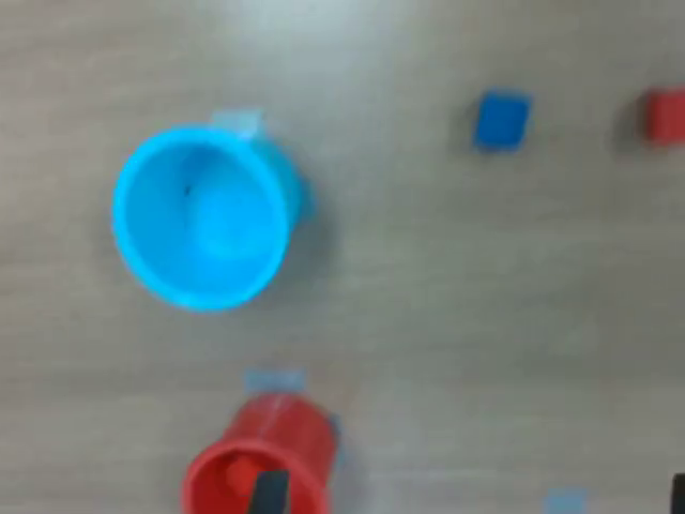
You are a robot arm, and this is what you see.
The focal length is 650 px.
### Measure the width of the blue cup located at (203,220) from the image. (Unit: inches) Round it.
4 inches

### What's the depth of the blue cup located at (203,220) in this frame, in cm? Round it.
43 centimetres

